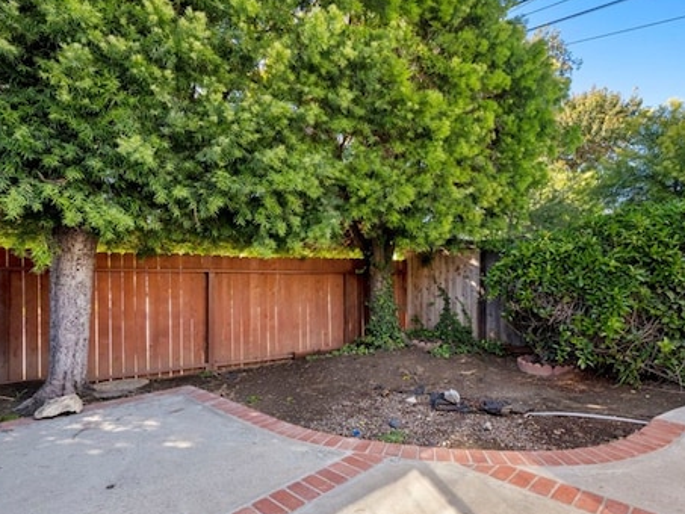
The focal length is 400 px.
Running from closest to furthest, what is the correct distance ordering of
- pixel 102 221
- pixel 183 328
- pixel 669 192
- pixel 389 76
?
1. pixel 102 221
2. pixel 389 76
3. pixel 183 328
4. pixel 669 192

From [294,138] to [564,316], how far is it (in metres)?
3.65

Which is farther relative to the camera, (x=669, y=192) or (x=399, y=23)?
(x=669, y=192)

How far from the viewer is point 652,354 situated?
14.1 ft

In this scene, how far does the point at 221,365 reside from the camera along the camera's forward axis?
5.93 metres

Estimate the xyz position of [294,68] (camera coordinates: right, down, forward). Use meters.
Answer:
(-0.51, -1.97, 4.36)

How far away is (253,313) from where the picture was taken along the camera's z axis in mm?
6366

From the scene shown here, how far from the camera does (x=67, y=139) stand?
337 cm

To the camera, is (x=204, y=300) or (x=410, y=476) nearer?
(x=410, y=476)

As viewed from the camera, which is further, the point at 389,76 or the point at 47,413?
the point at 389,76

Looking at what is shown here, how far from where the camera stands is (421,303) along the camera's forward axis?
24.9ft

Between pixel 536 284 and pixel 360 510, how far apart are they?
3.84 m

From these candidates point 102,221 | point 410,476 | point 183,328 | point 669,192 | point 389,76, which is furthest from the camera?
point 669,192

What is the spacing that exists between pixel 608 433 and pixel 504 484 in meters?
1.48

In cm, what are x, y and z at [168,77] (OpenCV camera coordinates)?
(-150, -153, 356)

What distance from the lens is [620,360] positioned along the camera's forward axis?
172 inches

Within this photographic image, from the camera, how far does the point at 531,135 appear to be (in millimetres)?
5501

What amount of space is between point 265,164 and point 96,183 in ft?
4.87

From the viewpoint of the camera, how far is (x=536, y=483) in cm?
223

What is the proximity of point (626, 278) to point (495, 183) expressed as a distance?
1.91 meters

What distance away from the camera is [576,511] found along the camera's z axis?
6.43ft

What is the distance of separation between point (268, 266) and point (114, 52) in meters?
3.76

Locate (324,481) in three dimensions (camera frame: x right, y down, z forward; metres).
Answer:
(-0.11, 1.30, 2.26)
